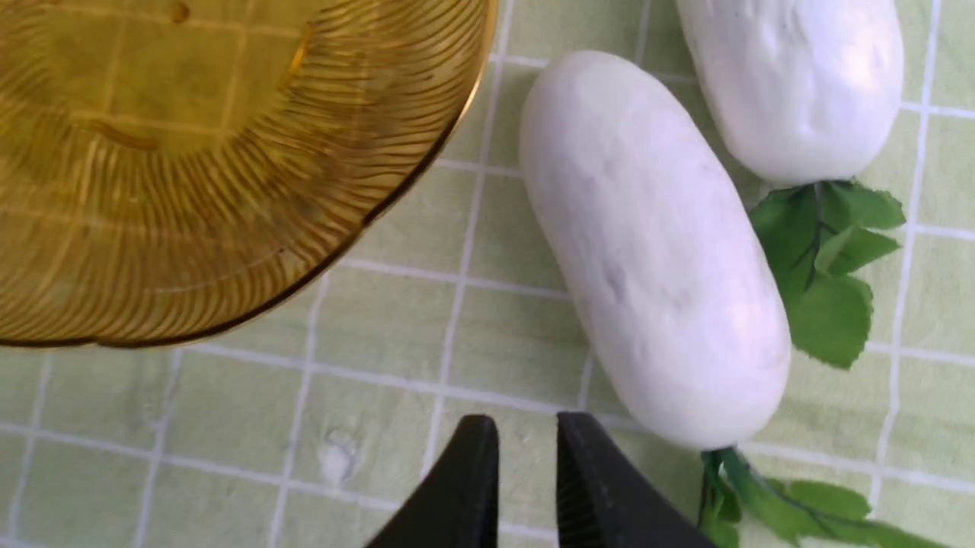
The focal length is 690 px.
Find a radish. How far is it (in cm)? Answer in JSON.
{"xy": [641, 215], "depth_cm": 18.4}
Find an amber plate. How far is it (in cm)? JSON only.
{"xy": [171, 233], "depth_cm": 24.2}
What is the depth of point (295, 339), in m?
0.241
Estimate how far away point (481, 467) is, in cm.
9.5
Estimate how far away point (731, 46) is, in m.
0.198
